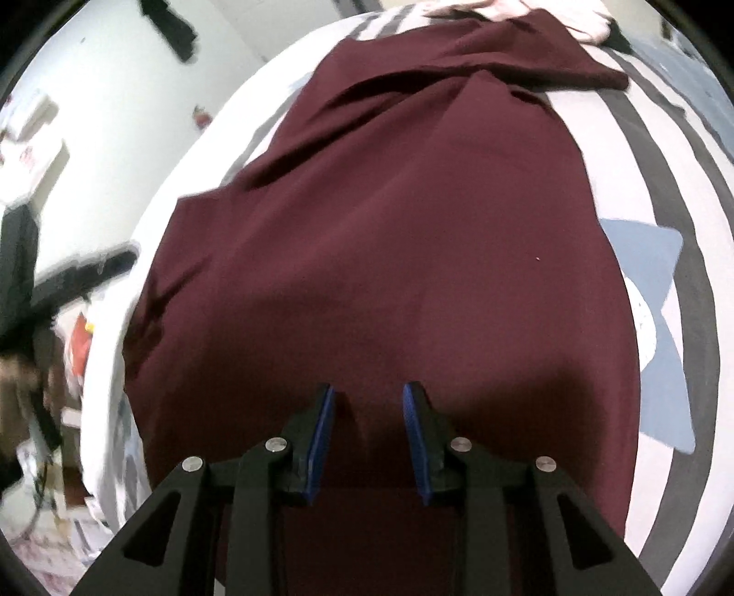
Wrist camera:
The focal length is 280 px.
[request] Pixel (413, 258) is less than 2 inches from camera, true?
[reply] no
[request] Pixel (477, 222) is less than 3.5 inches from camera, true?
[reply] no
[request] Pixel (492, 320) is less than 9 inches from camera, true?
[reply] yes
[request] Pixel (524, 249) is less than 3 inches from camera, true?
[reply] no
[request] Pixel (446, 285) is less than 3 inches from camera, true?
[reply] no
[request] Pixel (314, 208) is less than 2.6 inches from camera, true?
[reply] no
